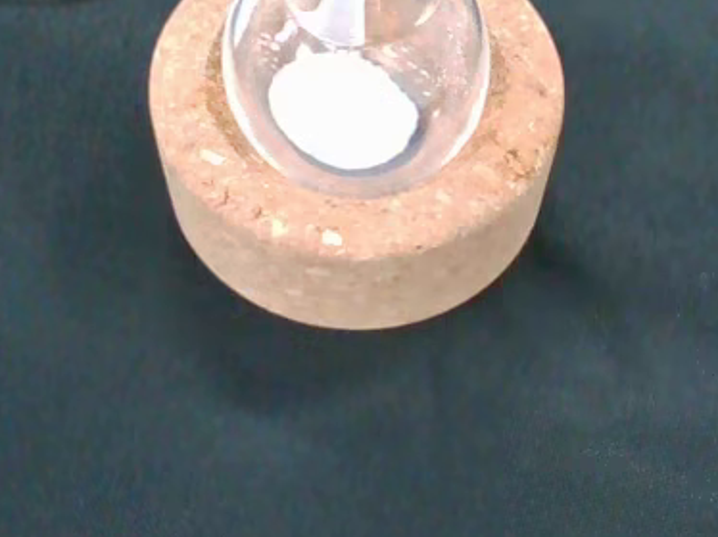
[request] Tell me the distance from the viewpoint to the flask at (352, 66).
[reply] About 20.8 cm.
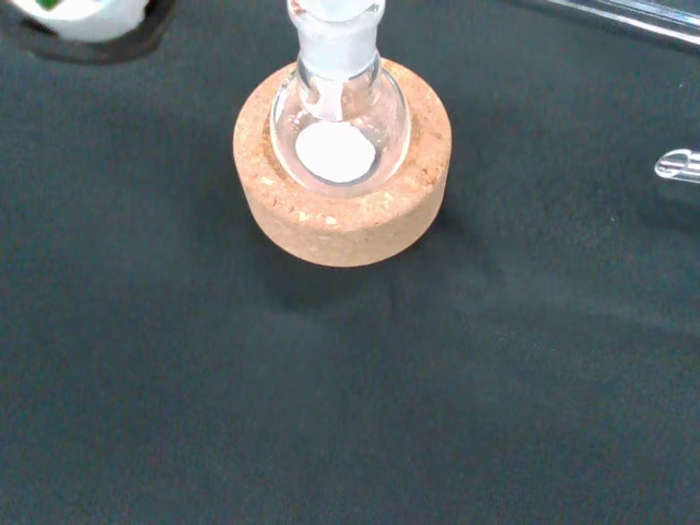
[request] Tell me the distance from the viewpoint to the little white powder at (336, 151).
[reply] About 22.9 cm.
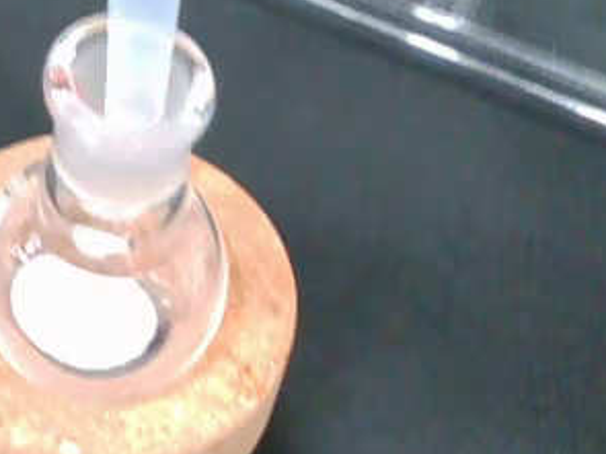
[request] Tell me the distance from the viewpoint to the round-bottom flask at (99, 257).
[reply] About 22.4 cm.
